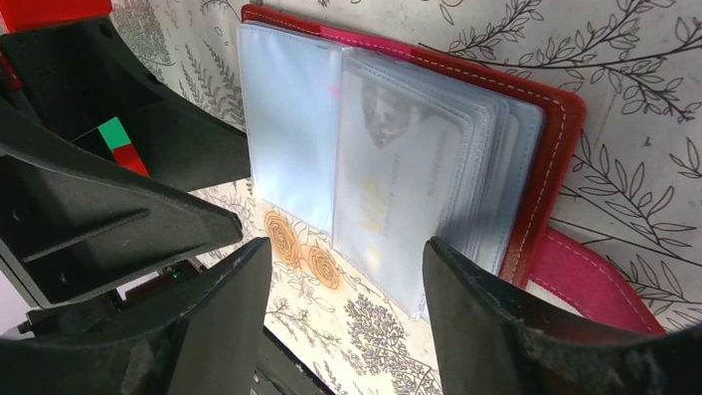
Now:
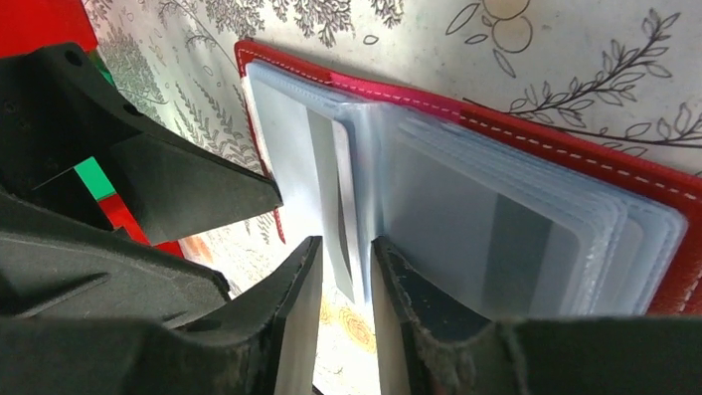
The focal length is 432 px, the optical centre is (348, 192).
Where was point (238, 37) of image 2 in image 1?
[249, 0]
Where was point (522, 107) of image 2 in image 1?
[457, 47]
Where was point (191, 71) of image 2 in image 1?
[202, 32]
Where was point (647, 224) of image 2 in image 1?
[521, 118]
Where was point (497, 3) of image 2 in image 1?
out of view
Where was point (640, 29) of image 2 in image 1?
out of view
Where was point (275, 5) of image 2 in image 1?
out of view
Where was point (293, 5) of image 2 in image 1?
out of view
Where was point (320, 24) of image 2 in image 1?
out of view
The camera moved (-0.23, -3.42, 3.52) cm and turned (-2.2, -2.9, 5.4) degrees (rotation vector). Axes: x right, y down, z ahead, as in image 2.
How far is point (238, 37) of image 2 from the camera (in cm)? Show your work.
In image 1: (249, 0)
Lens distortion: small
With the camera's turn undone = (249, 0) rotated by (2.2, 2.9, -5.4) degrees = (252, -9)
Parallax in y = -9 - 37 = -46 px
Pixels from centre = -9 - 192 = -201 px
Depth = (focal length · move down - pixels from centre · move ahead) / parallax = (432 · (-3.42) - (-201) · 3.52) / (-46) = (-1477.44 - (-707.52)) / (-46) = -769.92 / (-46) = 16.7 cm
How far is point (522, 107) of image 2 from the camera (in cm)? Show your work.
In image 1: (457, 47)
Lens distortion: small
With the camera's turn undone = (457, 47) rotated by (2.2, 2.9, -5.4) degrees = (467, 15)
Parallax in y = 15 - 107 = -92 px
Pixels from centre = 15 - 192 = -177 px
Depth = (focal length · move down - pixels from centre · move ahead) / parallax = (432 · (-3.42) - (-177) · 3.52) / (-92) = (-1477.44 - (-623.04)) / (-92) = -854.4 / (-92) = 9.3 cm
